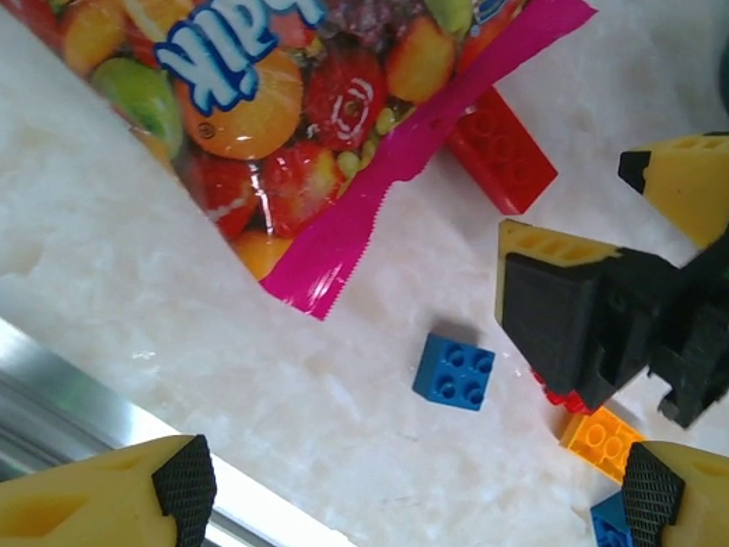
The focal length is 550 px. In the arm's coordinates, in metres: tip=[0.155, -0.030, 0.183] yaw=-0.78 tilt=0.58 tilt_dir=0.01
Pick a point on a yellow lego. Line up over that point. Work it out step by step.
Yellow lego: at (599, 438)
Spot straight below the gripper: (257, 319)
Error right in the image ~ 0.186 m
Error up in the image ~ -0.077 m
Image right, in the arm's axes = (cos(yaw), sin(yaw)) = (cos(-0.78), sin(-0.78)) = (0.711, -0.703)
Image up, in the arm's axes = (-sin(yaw), cos(yaw)) = (0.703, 0.711)
Move = error right * image right + error up * image up = 0.186 * (0.711, -0.703) + (-0.077) * (0.703, 0.711) = (0.078, -0.186) m
Goal = tip + move = (0.155, -0.030) + (0.078, -0.186) = (0.233, -0.216) m
Distance to move = sqrt(0.078**2 + (-0.186)**2) = 0.202 m
Already lined up (within 0.02 m)? 0.202 >= 0.02, so no
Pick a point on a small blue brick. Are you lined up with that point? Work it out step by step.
Small blue brick: at (454, 368)
Spot straight below the gripper: (257, 319)
Error right in the image ~ 0.091 m
Error up in the image ~ -0.027 m
Image right, in the arm's axes = (cos(yaw), sin(yaw)) = (cos(-0.78), sin(-0.78)) = (0.711, -0.703)
Image up, in the arm's axes = (-sin(yaw), cos(yaw)) = (0.703, 0.711)
Move = error right * image right + error up * image up = 0.091 * (0.711, -0.703) + (-0.027) * (0.703, 0.711) = (0.046, -0.083) m
Goal = tip + move = (0.155, -0.030) + (0.046, -0.083) = (0.201, -0.113) m
Distance to move = sqrt(0.046**2 + (-0.083)**2) = 0.095 m
Lined up (within 0.02 m)? 0.095 >= 0.02, so no
